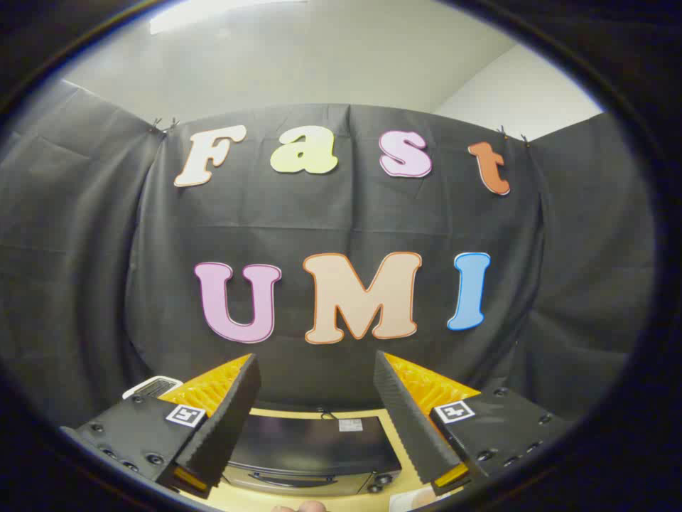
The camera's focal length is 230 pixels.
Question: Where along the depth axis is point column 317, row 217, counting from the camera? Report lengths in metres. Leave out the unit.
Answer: 0.681

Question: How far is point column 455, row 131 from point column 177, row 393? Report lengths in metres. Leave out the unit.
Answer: 1.127

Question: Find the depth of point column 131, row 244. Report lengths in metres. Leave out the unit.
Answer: 0.610

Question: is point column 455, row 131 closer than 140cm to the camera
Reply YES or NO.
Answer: YES

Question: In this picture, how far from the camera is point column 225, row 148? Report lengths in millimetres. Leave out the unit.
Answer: 698

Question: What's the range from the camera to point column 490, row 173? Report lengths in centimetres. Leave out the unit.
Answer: 75.3

